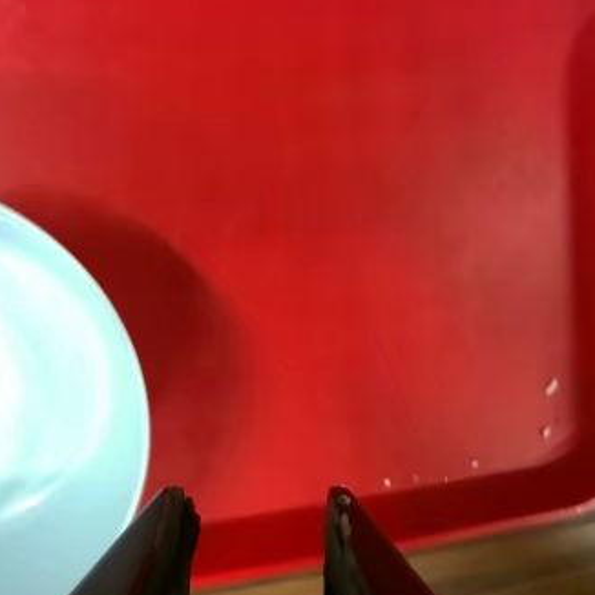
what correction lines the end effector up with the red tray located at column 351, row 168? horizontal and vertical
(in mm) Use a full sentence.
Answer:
To center the red tray on the tool axis, the gripper moves 29 millimetres to the right and 29 millimetres up.
